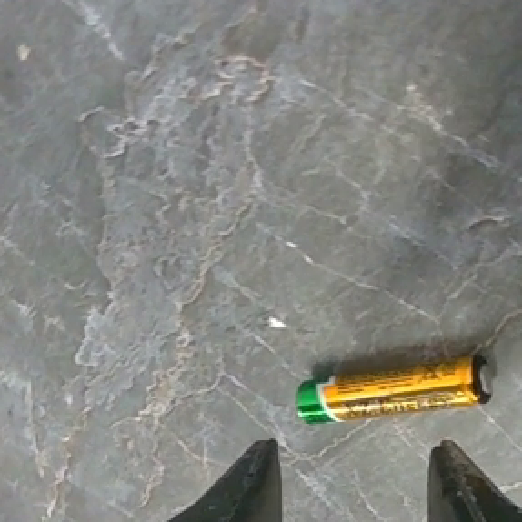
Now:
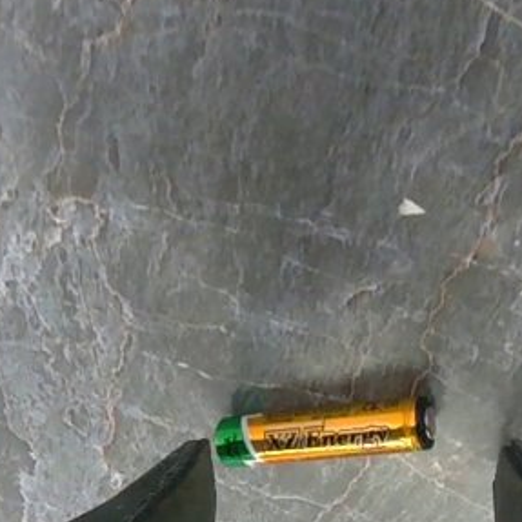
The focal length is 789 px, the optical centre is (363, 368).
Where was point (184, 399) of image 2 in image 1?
[280, 277]
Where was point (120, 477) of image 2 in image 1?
[189, 339]
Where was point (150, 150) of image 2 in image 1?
[338, 32]
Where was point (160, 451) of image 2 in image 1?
[237, 326]
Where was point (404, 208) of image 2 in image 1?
out of view
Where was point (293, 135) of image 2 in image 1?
[479, 56]
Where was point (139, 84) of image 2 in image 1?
out of view
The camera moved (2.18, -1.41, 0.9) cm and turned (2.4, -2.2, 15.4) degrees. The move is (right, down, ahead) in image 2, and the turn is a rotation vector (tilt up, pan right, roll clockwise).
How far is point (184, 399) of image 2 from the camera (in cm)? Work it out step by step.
Same point in image 1: (280, 277)
Lens distortion: small
Without the rotation = (280, 277) rotated by (-2.4, 2.2, -15.4) degrees = (294, 331)
Disparity in x = 294 - 184 = 110 px
Pixels from centre = 294 - 363 = -69 px
Depth = (focal length · move right - pixels from centre · move ahead) / disparity = (789 · 2.18 - (-69) · 0.9) / 110 = (1720.02 - (-62.1)) / 110 = 1782.12 / 110 = 16.2 cm
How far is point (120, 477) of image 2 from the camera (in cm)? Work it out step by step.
Same point in image 1: (189, 339)
Lens distortion: small
Without the rotation = (189, 339) rotated by (-2.4, 2.2, -15.4) degrees = (223, 415)
Disparity in x = 223 - 120 = 103 px
Pixels from centre = 223 - 363 = -140 px
Depth = (focal length · move right - pixels from centre · move ahead) / disparity = (789 · 2.18 - (-140) · 0.9) / 103 = (1720.02 - (-126)) / 103 = 1846.02 / 103 = 17.9 cm
